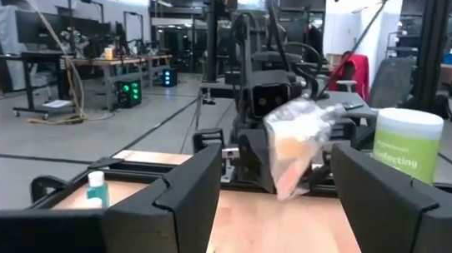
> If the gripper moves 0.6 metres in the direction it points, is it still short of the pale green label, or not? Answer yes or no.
no
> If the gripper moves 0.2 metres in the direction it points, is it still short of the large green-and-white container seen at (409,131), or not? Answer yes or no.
yes
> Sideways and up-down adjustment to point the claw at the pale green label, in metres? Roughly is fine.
0.26 metres to the right, 0.18 metres down
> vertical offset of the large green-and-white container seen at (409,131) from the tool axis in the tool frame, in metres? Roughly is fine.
0.14 metres down
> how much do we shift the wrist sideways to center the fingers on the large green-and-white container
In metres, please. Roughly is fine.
0.26 metres to the right
